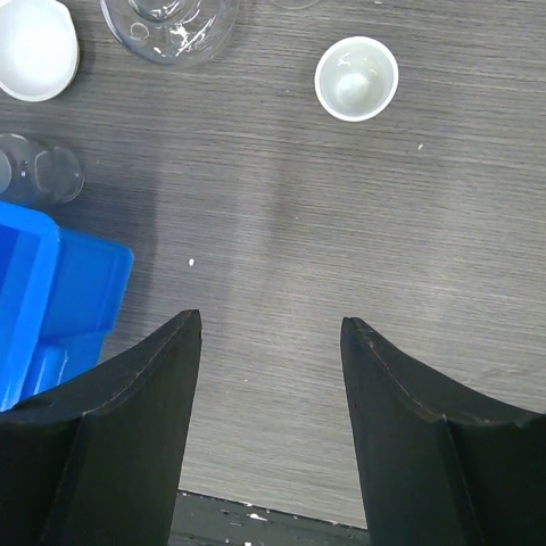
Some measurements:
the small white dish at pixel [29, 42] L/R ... left
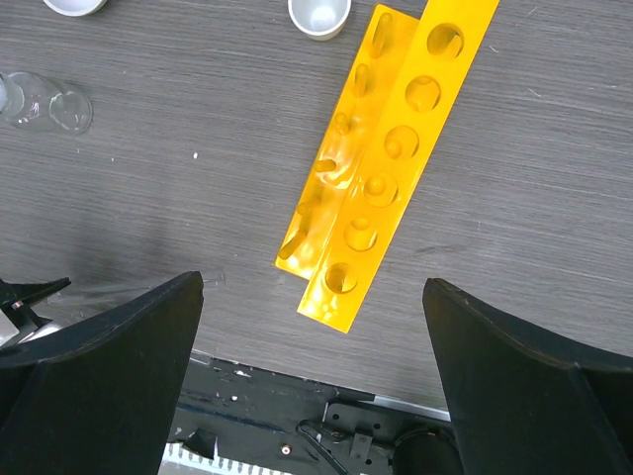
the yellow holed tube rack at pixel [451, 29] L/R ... right
